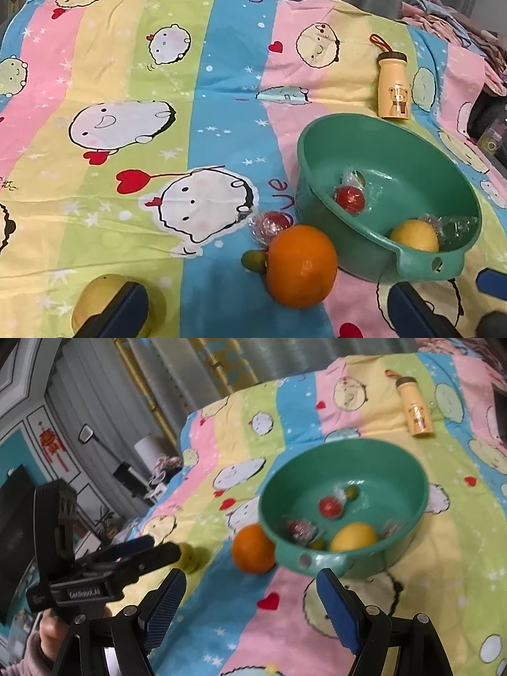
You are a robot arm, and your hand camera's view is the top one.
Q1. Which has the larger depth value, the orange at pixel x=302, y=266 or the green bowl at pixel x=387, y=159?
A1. The green bowl.

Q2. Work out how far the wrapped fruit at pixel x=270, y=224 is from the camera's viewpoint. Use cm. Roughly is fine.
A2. 25 cm.

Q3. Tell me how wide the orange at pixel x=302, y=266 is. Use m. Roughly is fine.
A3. 0.05 m.

